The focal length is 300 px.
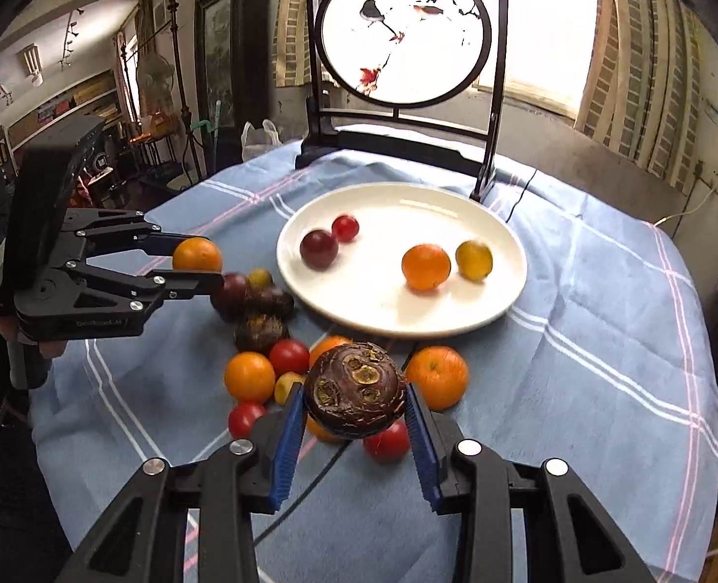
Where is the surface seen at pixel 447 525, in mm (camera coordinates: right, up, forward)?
(55, -140, 136)

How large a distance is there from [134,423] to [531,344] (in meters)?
0.349

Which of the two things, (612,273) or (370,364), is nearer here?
(370,364)

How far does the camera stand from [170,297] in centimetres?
16.0

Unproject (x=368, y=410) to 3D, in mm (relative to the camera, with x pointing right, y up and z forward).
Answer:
(3, -42, 100)

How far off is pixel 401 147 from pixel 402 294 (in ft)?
1.106

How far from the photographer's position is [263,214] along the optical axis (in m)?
0.398

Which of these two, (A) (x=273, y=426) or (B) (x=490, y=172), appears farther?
(B) (x=490, y=172)

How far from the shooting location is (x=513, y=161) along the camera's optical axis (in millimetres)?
572

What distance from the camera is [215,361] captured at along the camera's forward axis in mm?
229

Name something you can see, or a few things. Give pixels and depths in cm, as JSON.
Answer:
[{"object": "brown fruit", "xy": [354, 389], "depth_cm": 10.4}]

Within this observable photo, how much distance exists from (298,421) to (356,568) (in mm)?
116

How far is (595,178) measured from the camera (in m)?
0.775

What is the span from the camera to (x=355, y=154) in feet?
1.891

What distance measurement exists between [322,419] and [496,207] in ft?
1.436

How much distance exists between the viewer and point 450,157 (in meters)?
0.452

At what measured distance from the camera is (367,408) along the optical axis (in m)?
0.101

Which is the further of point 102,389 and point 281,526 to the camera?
point 102,389
